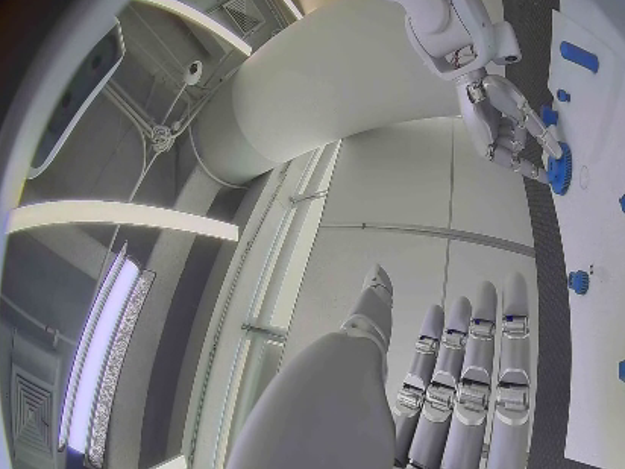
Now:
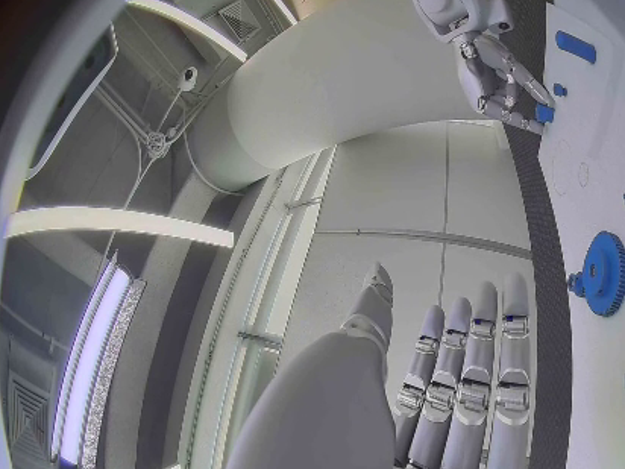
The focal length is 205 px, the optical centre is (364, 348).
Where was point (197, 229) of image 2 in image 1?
[202, 223]
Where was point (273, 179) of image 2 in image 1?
[278, 173]
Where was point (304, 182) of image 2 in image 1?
[308, 176]
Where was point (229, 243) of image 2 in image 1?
[234, 236]
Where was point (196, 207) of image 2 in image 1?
[200, 200]
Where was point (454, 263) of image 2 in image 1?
[457, 259]
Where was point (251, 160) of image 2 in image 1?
[255, 153]
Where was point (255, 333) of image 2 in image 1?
[259, 325]
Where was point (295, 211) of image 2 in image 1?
[299, 205]
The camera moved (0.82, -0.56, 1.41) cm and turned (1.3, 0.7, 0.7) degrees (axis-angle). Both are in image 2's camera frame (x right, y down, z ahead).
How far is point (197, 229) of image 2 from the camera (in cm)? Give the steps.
Match in image 1: (202, 223)
Lens distortion: too large to triangulate
Depth ≈ 107.6 cm
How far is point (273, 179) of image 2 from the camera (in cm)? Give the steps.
Match in image 1: (278, 173)
Lens distortion: too large to triangulate
Depth ≈ 182.0 cm
